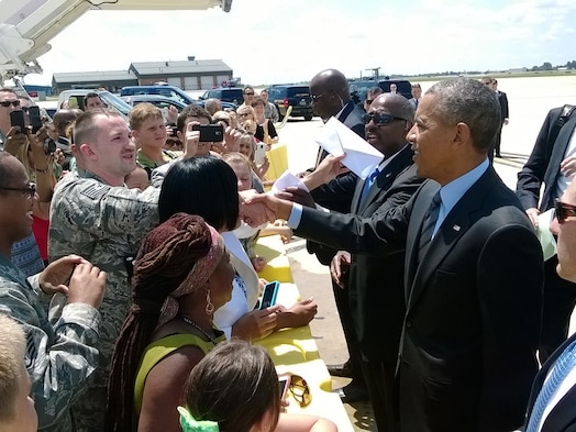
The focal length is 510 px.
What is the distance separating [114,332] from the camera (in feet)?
7.61

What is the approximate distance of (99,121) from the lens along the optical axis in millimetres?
2630

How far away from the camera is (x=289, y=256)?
299 inches

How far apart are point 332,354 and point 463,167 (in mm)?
2881

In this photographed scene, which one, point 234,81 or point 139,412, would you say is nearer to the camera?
point 139,412

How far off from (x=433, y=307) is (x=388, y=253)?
2.11ft

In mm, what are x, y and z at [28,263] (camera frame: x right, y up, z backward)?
(-1513, -275, -2892)

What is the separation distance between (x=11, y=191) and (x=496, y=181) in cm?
206

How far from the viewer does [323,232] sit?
2.91m

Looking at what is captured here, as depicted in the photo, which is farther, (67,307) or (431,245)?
(431,245)

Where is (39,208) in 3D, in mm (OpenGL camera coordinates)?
(-1900, 59, -3797)

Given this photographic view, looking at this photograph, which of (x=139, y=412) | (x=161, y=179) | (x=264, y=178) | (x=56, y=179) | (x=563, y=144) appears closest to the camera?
(x=139, y=412)

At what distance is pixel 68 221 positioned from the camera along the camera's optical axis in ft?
7.45

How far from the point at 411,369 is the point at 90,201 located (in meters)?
1.70

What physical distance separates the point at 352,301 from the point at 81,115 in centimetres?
200

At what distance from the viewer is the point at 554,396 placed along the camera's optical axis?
64.0 inches

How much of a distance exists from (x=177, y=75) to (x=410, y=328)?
6400cm

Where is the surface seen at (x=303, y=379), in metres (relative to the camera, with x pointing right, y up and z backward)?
(0.07, -0.70, -2.19)

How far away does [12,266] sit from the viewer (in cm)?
192

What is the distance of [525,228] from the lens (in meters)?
2.09

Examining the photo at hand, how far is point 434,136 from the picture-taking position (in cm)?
238

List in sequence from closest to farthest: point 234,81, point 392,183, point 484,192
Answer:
point 484,192 < point 392,183 < point 234,81

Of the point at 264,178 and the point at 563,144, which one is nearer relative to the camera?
the point at 563,144
